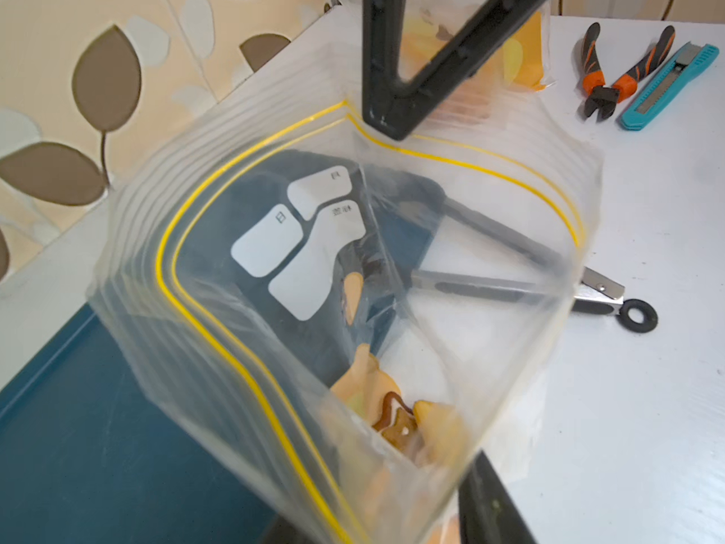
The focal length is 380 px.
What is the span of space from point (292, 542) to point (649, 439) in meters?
0.223

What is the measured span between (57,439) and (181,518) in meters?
0.126

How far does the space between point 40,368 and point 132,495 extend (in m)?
0.156

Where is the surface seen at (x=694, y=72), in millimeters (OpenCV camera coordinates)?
(325, -182, 327)

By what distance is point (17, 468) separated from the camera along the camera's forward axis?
11.76 inches

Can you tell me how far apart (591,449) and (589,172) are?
21.3 cm

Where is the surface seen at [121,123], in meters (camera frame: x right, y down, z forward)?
(-0.303, -0.177, 0.500)

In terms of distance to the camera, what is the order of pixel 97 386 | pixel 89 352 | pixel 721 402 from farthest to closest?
pixel 89 352
pixel 97 386
pixel 721 402

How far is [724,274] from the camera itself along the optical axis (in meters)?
0.234

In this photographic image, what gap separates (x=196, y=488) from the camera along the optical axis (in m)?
0.255

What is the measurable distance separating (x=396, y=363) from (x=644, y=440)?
0.150 m

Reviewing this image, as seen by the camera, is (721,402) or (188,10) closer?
(721,402)

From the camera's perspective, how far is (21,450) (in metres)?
0.306

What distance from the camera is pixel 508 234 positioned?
0.957 feet

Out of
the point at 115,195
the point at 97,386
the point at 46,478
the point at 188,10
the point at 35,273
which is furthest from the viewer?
the point at 188,10

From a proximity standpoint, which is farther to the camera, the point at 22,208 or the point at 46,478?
the point at 22,208

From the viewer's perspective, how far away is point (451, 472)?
0.373 feet

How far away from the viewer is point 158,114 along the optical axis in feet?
1.734

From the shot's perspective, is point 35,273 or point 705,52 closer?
point 705,52

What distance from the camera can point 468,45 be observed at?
0.380ft

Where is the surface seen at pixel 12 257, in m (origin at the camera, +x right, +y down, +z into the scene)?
(-0.387, -0.018, 0.459)

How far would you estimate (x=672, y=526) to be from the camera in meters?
0.181
